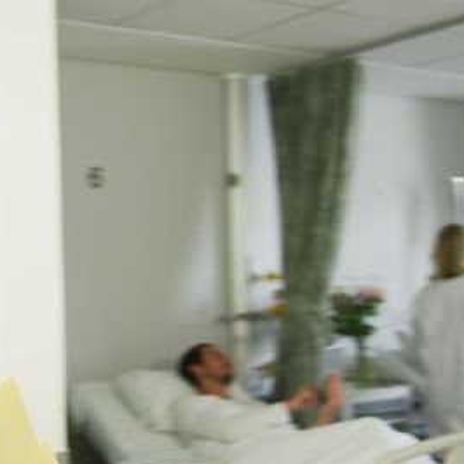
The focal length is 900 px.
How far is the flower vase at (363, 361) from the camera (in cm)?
532.0
